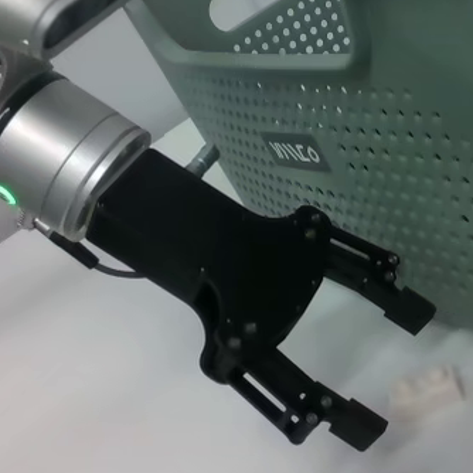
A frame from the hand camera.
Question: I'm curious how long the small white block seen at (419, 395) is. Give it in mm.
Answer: Roughly 34mm.

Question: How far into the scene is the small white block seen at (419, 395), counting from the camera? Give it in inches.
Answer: Roughly 15.7in.

